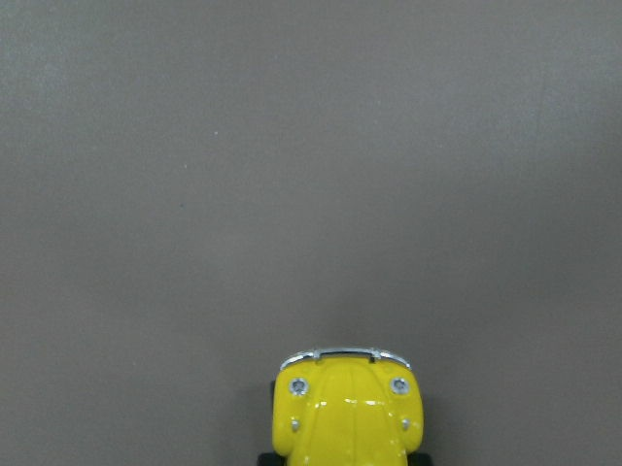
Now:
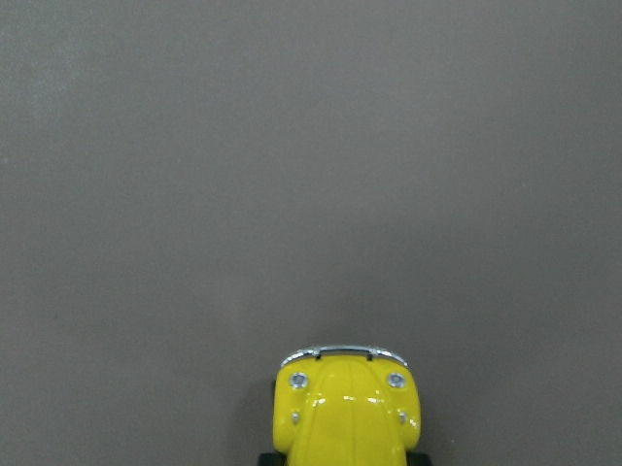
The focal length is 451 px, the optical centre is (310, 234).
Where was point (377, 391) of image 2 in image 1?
moved
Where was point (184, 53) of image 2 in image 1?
[138, 213]
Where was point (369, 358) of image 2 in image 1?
moved
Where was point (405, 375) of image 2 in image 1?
moved
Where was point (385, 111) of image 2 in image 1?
[353, 260]
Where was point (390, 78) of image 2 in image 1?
[358, 223]
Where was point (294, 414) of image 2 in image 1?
moved
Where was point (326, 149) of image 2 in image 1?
[289, 308]
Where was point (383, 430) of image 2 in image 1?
moved
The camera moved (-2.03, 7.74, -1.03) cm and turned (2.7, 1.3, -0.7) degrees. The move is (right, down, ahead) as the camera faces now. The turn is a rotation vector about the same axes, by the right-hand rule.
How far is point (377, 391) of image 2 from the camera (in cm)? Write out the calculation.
Match in image 1: it moved, so can't triangulate
Depth ≈ 14.0 cm
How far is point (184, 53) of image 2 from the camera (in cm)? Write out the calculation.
Match in image 1: (138, 213)
Lens distortion: small
Corrected for the turn = (138, 213) rotated by (-2.7, -1.3, 0.7) degrees = (127, 232)
Disparity in y = 232 - 53 = 179 px
Pixels from centre = 232 - 234 = -2 px
Depth = (focal length · move down - pixels from centre · move ahead) / disparity = (451 · 7.74 - (-2) · (-1.03)) / 179 = (3490.74 - 2.06) / 179 = 3488.68 / 179 = 19.5 cm
